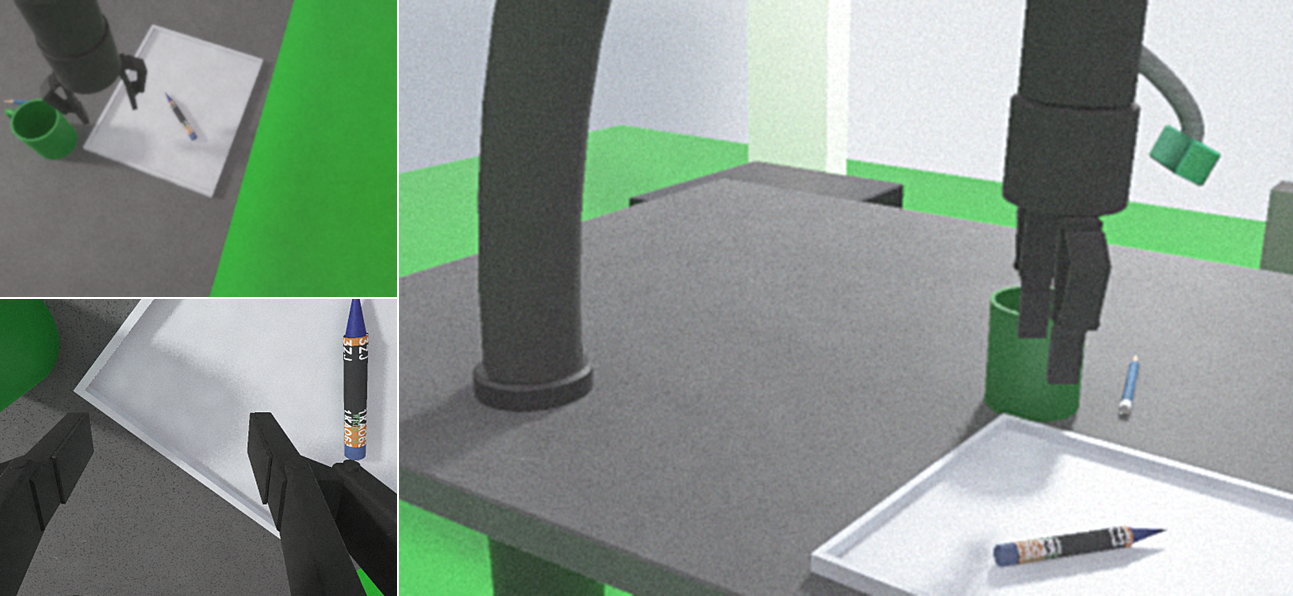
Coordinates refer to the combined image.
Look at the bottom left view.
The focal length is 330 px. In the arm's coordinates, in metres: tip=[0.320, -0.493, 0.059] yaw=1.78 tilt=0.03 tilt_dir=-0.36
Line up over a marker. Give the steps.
Marker: pixel (355, 382)
Where the gripper would land: (179, 374)
Offset right in the picture ≈ 0.106 m
Offset up in the picture ≈ 0.000 m
Picture right, in the arm's axes = (cos(yaw), sin(yaw)) = (cos(1.78), sin(1.78)) = (-0.208, 0.978)
Picture up, in the arm's axes = (-sin(yaw), cos(yaw)) = (-0.978, -0.208)
Move = offset right × picture right + offset up × picture up = 0.106 × (-0.208, 0.978) + 0.000 × (-0.978, -0.208) = (-0.022, 0.104) m
Target = tip + move = (0.320, -0.493) + (-0.022, 0.104) = (0.298, -0.389) m
Distance to move = √((-0.022)² + 0.104²) = 0.106 m
Lined up already (within 0.02 m)? 0.106 ≥ 0.02, so no
